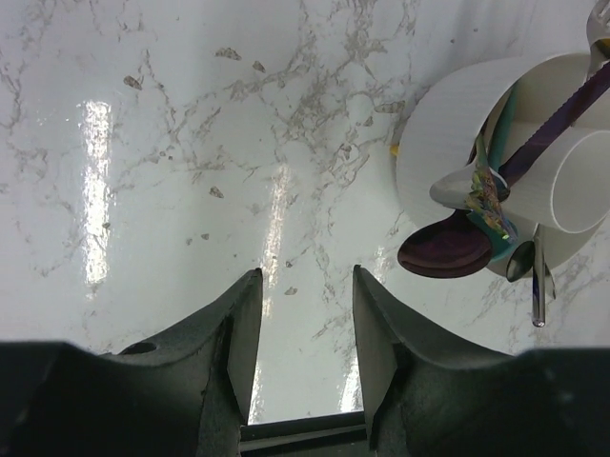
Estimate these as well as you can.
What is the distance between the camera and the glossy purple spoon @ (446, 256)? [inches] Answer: 6.3 inches, roughly.
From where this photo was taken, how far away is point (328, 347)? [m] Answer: Approximately 0.346 metres.
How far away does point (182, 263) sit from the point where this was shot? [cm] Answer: Maybe 27.4 centimetres.
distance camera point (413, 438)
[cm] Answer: Close to 6.9 centimetres.
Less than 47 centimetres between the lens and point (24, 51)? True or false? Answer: True
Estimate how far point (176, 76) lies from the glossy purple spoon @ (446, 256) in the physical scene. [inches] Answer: Roughly 7.6 inches.
